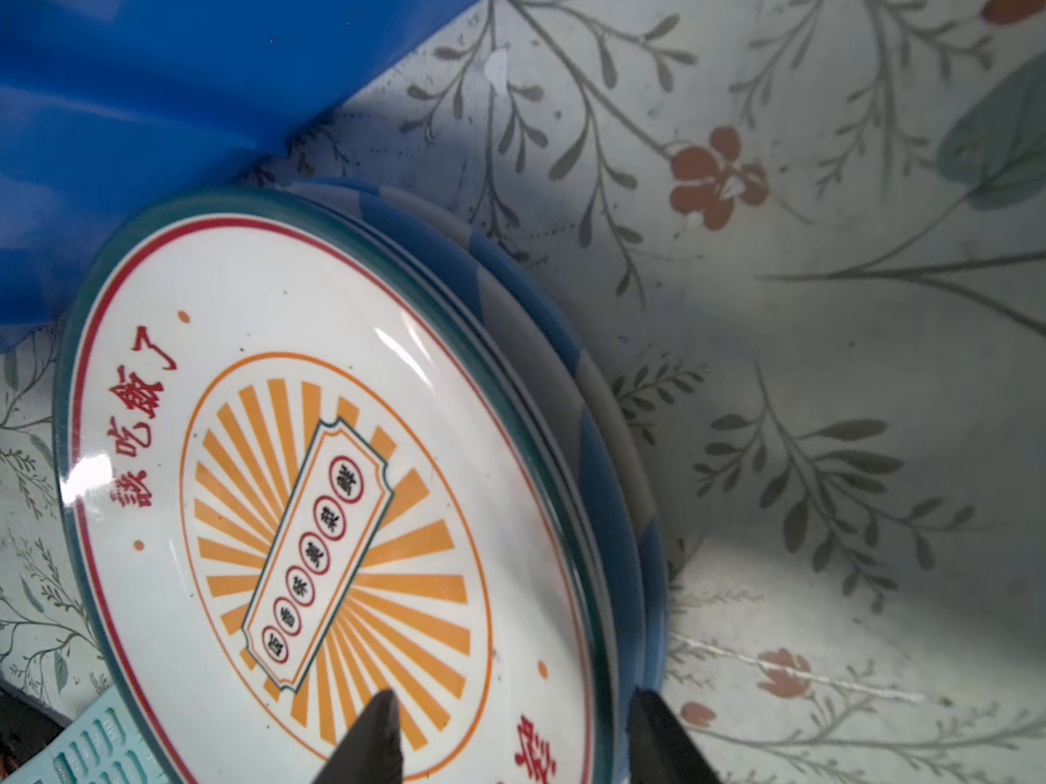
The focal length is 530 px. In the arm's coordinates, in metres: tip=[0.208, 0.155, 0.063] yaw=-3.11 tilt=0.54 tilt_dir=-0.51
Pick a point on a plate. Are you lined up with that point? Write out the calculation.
Plate: at (317, 504)
Where the gripper would land: (551, 663)
Error right in the image ≈ -0.078 m
Error up in the image ≈ 0.015 m
Image right, in the arm's axes = (cos(yaw), sin(yaw)) = (cos(-3.11), sin(-3.11)) = (-1.000, -0.032)
Image up, in the arm's axes = (-sin(yaw), cos(yaw)) = (0.032, -1.000)
Move = error right * image right + error up * image up = -0.078 * (-1.000, -0.032) + 0.015 * (0.032, -1.000) = (0.078, -0.013) m
Target = tip + move = (0.208, 0.155) + (0.078, -0.013) = (0.286, 0.142) m
Distance to move = sqrt(0.078^2 + (-0.013)^2) = 0.079 m
Lined up (within 0.02 m)? 0.079 >= 0.02, so no
